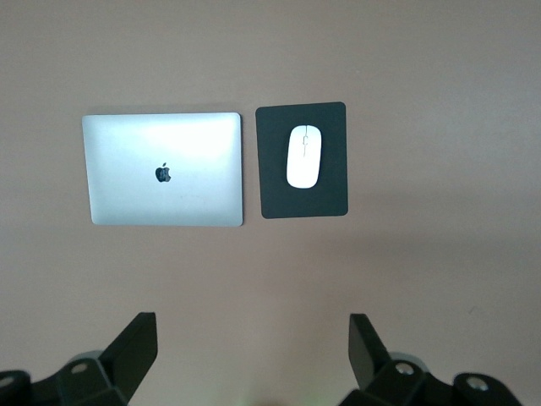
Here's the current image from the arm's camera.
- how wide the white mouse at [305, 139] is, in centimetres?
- 5.8cm.
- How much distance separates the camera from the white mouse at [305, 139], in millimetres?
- 587mm.
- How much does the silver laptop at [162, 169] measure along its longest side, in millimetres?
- 305mm.
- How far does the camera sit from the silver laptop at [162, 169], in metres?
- 0.623m.
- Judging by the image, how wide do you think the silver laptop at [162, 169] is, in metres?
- 0.211m.
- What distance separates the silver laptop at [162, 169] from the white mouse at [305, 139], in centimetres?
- 27.5cm.
